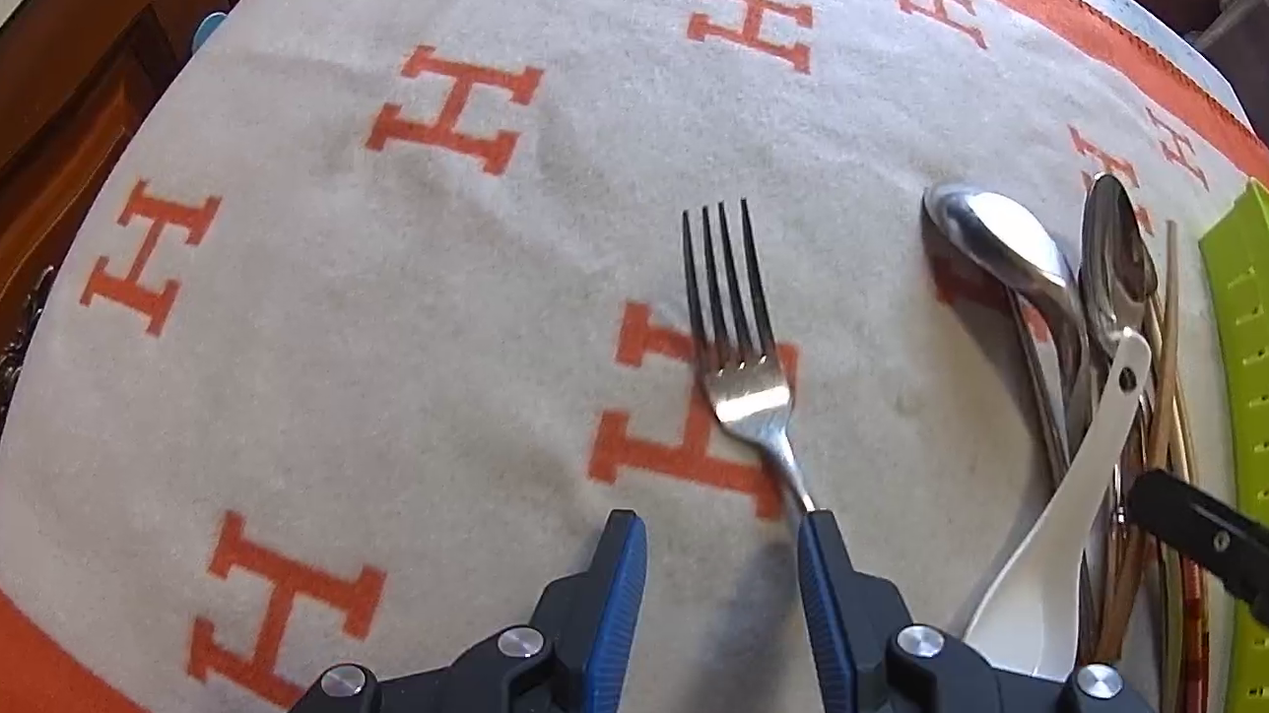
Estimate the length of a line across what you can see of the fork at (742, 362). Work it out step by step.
Real size ≈ 2.1 cm
Opposite edges: (697, 373), (778, 354)
Size in pixels = √((778 - 697)² + (373 - 354)²) = 83 px
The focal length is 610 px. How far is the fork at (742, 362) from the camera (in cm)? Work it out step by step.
Depth = focal length × real size / size in pixels = 610 × 2.1 / 83 = 15.4 cm
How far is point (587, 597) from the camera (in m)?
0.094
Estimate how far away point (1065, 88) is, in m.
0.245
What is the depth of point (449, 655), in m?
0.109
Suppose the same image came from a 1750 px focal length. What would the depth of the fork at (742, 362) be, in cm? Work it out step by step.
Depth = focal length × real size / size in pixels = 1750 × 2.1 / 83 = 44.3 cm
